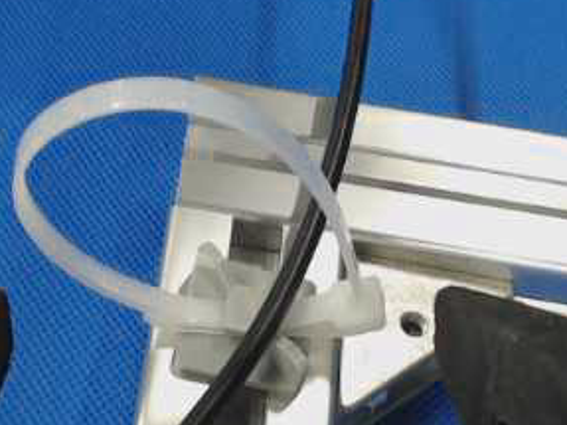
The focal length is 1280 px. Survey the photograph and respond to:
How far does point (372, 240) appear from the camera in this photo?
0.206m

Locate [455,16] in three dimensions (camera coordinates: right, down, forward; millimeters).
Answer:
(37, -42, 277)

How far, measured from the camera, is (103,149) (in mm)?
242

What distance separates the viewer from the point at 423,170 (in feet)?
0.701

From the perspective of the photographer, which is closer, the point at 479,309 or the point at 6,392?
the point at 479,309

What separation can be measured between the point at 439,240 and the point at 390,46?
73mm

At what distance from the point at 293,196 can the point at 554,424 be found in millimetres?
92

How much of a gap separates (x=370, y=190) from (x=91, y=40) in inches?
3.05

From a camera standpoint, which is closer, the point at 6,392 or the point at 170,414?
the point at 170,414

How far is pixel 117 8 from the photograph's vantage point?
264 millimetres

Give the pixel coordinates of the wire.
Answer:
(362, 10)

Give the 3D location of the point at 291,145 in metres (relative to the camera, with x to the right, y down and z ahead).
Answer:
(0.001, -0.008, 0.153)

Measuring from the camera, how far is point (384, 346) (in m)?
0.197

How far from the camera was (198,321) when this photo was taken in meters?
0.185

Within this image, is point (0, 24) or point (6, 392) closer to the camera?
point (6, 392)

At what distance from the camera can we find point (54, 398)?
212mm

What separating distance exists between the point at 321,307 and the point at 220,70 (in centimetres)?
8.3

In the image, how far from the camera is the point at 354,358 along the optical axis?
7.68 inches
